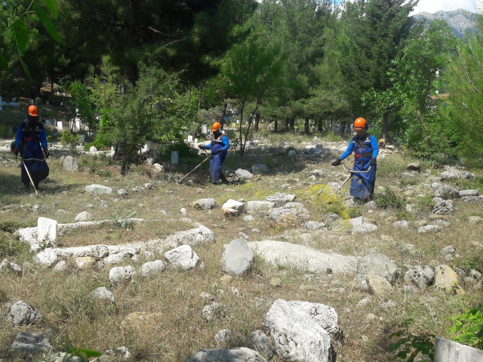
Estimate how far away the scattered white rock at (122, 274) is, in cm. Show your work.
Opposite edges: (108, 276), (136, 272)
Actual size: about 30.5 cm
Size in pixels = sqrt((136 - 108)^2 + (276 - 272)^2) = 28 px
Focal length: about 430 px
Depth = focal length * actual size / size in pixels = 430 * 30.5 / 28 = 468.4 cm
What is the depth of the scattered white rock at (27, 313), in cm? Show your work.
Opposite edges: (7, 316), (41, 315)
Actual size: about 28.6 cm
Size in pixels = sqrt((41 - 7)^2 + (316 - 315)^2) = 34 px
Depth = focal length * actual size / size in pixels = 430 * 28.6 / 34 = 361.7 cm
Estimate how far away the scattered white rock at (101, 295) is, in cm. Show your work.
Opposite edges: (90, 293), (115, 299)
Actual size: about 24.1 cm
Size in pixels = sqrt((115 - 90)^2 + (299 - 293)^2) = 26 px
Depth = focal length * actual size / size in pixels = 430 * 24.1 / 26 = 398.6 cm
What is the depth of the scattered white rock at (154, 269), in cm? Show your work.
Opposite edges: (140, 272), (164, 264)
Actual size: about 28.8 cm
Size in pixels = sqrt((164 - 140)^2 + (272 - 264)^2) = 25 px
Depth = focal length * actual size / size in pixels = 430 * 28.8 / 25 = 495.4 cm
